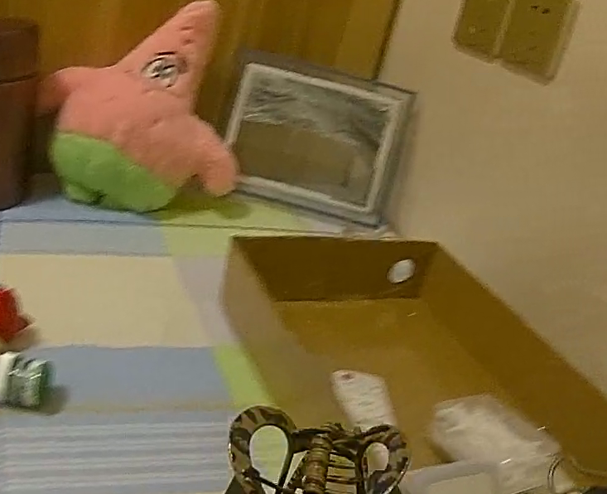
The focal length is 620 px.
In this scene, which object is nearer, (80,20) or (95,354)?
(95,354)

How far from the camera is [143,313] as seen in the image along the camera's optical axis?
492 millimetres

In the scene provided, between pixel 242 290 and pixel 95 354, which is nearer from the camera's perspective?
pixel 95 354

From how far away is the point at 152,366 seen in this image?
433 millimetres

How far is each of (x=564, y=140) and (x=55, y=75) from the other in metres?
0.525

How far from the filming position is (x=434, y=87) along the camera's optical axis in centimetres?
71.5

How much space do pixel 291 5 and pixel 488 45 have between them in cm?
24.9

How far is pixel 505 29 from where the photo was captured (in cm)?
59.7

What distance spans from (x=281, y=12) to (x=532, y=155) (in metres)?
0.356

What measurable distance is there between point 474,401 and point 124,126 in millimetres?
416

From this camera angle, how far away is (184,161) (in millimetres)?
637

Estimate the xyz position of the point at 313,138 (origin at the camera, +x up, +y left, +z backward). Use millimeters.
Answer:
(131, -11, -733)

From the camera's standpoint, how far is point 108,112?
1.952 ft

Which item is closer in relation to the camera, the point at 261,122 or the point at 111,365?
the point at 111,365

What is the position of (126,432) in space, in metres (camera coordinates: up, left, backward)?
(-0.114, 0.113, -0.367)

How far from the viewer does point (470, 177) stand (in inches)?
25.69

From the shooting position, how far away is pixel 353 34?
0.781 m

